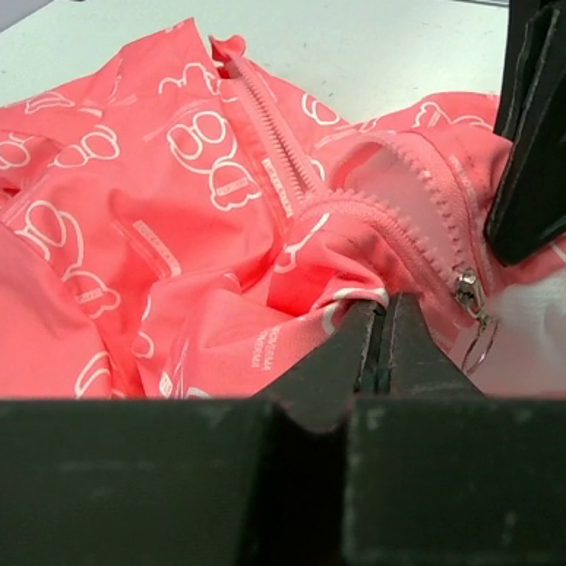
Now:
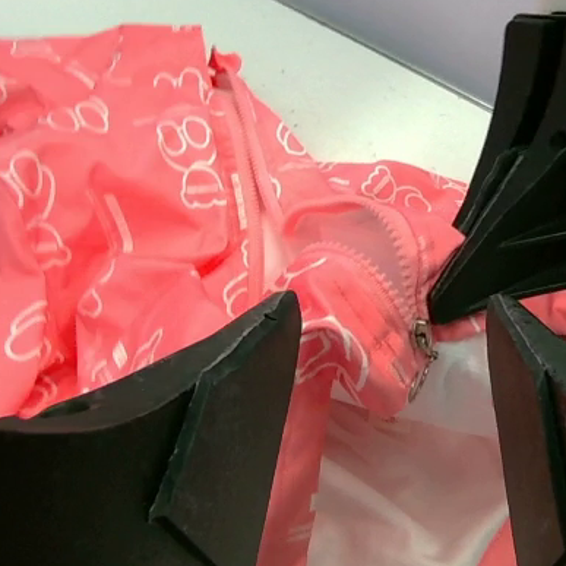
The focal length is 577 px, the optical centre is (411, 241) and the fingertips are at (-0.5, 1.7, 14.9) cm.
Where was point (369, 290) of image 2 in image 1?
[393, 243]
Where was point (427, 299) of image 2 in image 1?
[484, 236]
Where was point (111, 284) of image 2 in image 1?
[154, 316]
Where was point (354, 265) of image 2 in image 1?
[366, 214]
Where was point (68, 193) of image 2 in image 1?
[94, 232]
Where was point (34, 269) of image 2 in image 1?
[83, 321]
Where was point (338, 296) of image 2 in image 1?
[360, 258]
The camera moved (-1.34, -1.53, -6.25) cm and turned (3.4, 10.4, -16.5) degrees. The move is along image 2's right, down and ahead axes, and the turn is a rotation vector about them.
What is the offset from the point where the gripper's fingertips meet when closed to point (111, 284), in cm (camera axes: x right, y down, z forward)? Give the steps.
In image 1: (154, 316)
Lens distortion: small
Without the rotation = (154, 316) rotated by (-3.4, -10.4, 16.5) degrees = (-3, 259)
Shift in x = -3 - 111 = -114 px
Pixels from centre = -3 - 411 = -414 px
Depth = (focal length × move right - pixels from centre × move ahead) / shift = (577 × (-1.34) - (-414) × (-6.25)) / (-114) = (-773.18 - 2587.5) / (-114) = -3360.68 / (-114) = 29.5 cm
Right of the camera ≈ -15.5 cm
Down from the camera ≈ 2.2 cm
Offset = (right, down, depth) - fingertips = (-15.5, 2.2, 29.5) - (-0.5, 1.7, 14.9) = (-15.0, 0.5, 14.6) cm
Would the fingertips close on that exact spot? no
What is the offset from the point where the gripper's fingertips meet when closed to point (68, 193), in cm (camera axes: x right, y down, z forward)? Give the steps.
In image 1: (94, 232)
Lens distortion: small
Without the rotation = (94, 232) rotated by (-3.4, -10.4, 16.5) degrees = (-43, 150)
Shift in x = -43 - 68 = -111 px
Pixels from centre = -43 - 411 = -454 px
Depth = (focal length × move right - pixels from centre × move ahead) / shift = (577 × (-1.34) - (-454) × (-6.25)) / (-111) = (-773.18 - 2837.5) / (-111) = -3610.68 / (-111) = 32.5 cm
Right of the camera ≈ -19.6 cm
Down from the camera ≈ -2.7 cm
Offset = (right, down, depth) - fingertips = (-19.6, -2.7, 32.5) - (-0.5, 1.7, 14.9) = (-19.1, -4.4, 17.6) cm
Would the fingertips close on that exact spot? no
